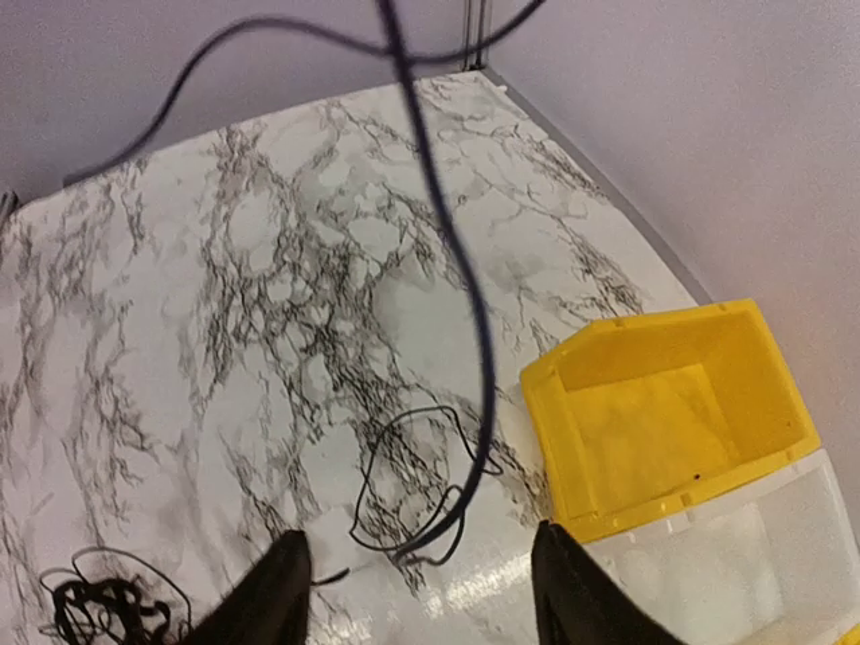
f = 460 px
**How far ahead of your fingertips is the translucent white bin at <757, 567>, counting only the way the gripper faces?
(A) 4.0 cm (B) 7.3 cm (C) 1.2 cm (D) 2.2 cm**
B

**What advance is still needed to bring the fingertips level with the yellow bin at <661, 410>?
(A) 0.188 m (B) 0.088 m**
A

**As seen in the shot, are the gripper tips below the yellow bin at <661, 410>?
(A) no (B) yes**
B

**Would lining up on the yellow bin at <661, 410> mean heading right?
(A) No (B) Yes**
B

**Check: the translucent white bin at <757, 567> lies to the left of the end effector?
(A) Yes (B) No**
B

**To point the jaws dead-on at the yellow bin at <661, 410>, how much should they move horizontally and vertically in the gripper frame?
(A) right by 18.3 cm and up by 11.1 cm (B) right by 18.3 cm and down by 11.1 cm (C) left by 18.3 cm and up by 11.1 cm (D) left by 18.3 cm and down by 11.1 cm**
B

